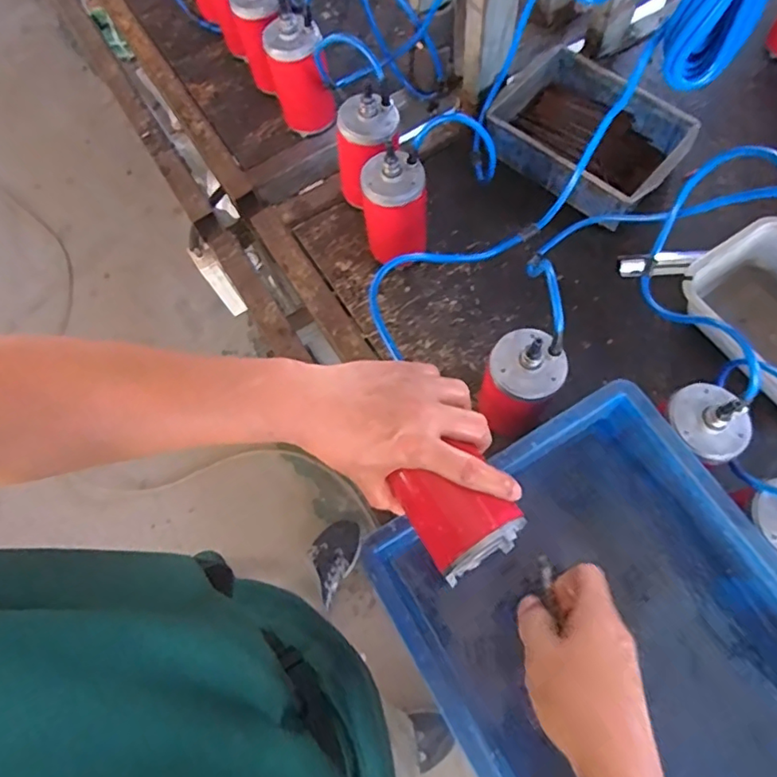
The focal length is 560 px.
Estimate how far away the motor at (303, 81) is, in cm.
78.7
